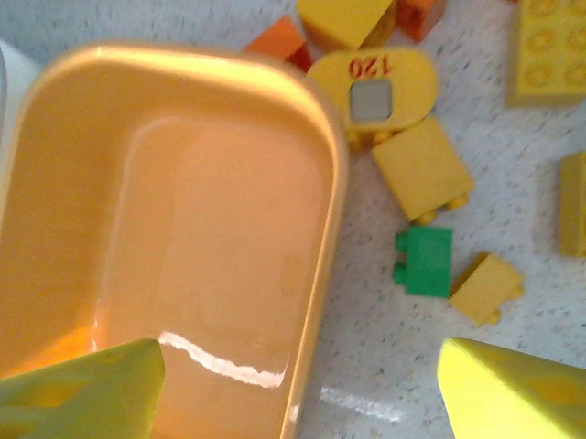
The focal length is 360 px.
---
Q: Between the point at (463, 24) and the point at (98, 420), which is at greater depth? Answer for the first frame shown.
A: The point at (463, 24)
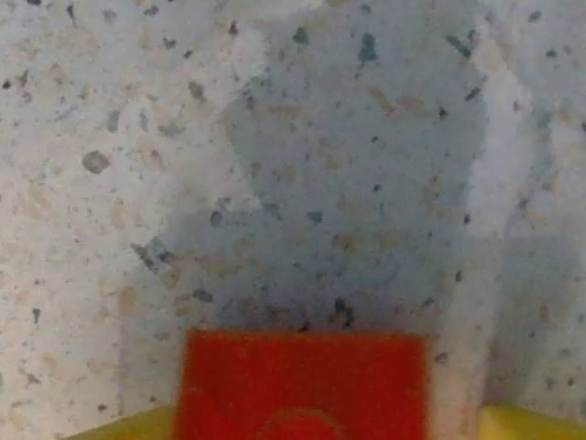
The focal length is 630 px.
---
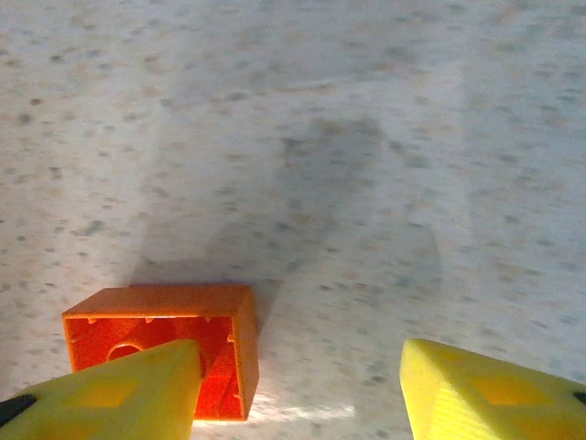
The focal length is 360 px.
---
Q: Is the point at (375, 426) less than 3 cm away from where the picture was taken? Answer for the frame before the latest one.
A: No
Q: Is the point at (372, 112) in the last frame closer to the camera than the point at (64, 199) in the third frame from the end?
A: Yes
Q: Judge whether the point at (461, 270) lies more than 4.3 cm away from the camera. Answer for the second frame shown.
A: Yes
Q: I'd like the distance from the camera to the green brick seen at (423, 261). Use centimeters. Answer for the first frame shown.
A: 16.1 cm
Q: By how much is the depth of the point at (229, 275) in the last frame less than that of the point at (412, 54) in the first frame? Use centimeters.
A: 5.1 cm
